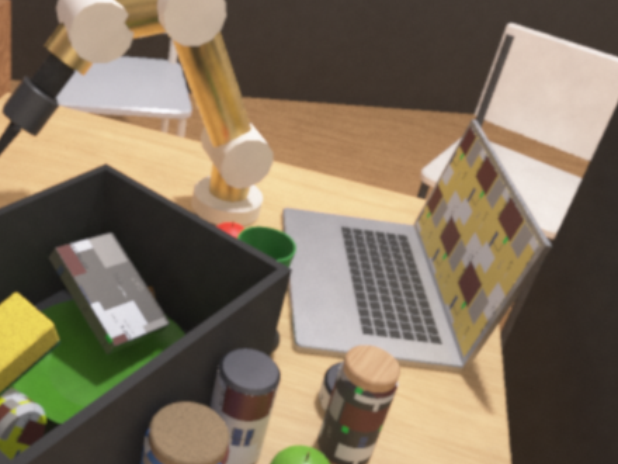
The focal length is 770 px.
**Question:** Please give distance of the laptop at (x=417, y=267) from the surface at (x=65, y=373). (in cm) Round it.
**Answer:** Approx. 58 cm

**Question:** depth of the can at (x=246, y=402)
(in cm) Round it.
**Answer:** Approx. 78 cm

**Question:** quick check: the surface at (x=65, y=373) or the laptop at (x=417, y=267) closer to cam?
**Answer:** The surface at (x=65, y=373)

